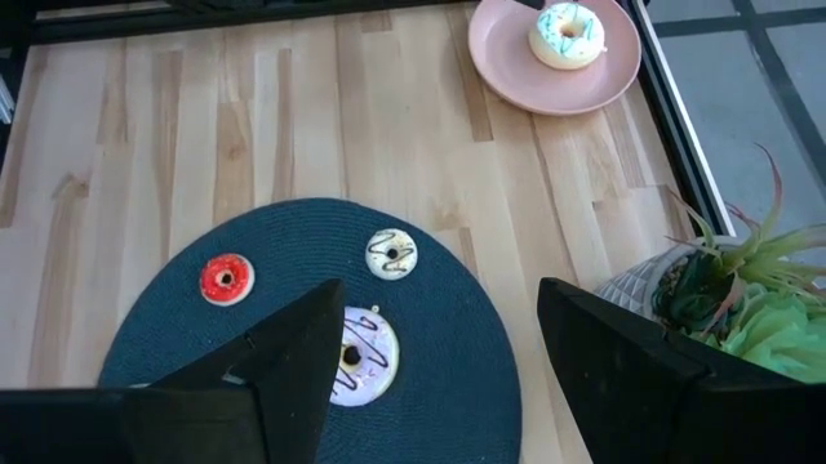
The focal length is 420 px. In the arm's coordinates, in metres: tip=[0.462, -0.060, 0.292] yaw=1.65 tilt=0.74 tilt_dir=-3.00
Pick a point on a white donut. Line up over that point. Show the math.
White donut: at (391, 255)
Spot straight below the gripper: (438, 368)
Gap right in the image ~ -0.043 m
Gap up in the image ~ 0.102 m
Image right, in the arm's axes = (cos(yaw), sin(yaw)) = (cos(1.65), sin(1.65)) = (-0.079, 0.997)
Image up, in the arm's axes = (-sin(yaw), cos(yaw)) = (-0.997, -0.079)
Move = gap right * image right + gap up * image up = -0.043 * (-0.079, 0.997) + 0.102 * (-0.997, -0.079) = (-0.098, -0.051) m
New position = tip + move = (0.462, -0.060) + (-0.098, -0.051) = (0.364, -0.111) m
Distance to move = sqrt((-0.098)**2 + (-0.051)**2) = 0.110 m
Lined up to begin with (within 0.02 m)? 0.110 >= 0.02, so no
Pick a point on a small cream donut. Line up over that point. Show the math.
Small cream donut: at (565, 38)
Spot straight below the gripper: (438, 368)
Gap right in the image ~ 0.144 m
Gap up in the image ~ 0.338 m
Image right, in the arm's axes = (cos(yaw), sin(yaw)) = (cos(1.65), sin(1.65)) = (-0.079, 0.997)
Image up, in the arm's axes = (-sin(yaw), cos(yaw)) = (-0.997, -0.079)
Move = gap right * image right + gap up * image up = 0.144 * (-0.079, 0.997) + 0.338 * (-0.997, -0.079) = (-0.348, 0.117) m
New position = tip + move = (0.462, -0.060) + (-0.348, 0.117) = (0.114, 0.057) m
Distance to move = sqrt((-0.348)**2 + 0.117**2) = 0.367 m
Lined up to begin with (within 0.02 m)? 0.367 >= 0.02, so no
